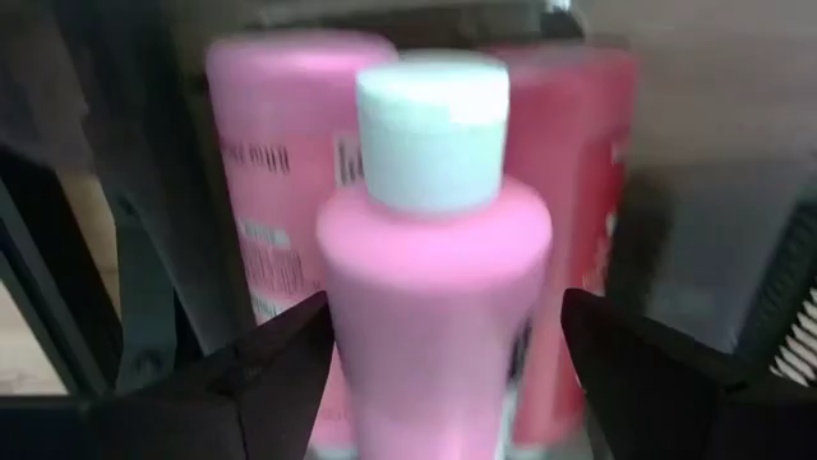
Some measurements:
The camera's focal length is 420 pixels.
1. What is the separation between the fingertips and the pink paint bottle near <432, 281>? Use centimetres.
4.2 centimetres
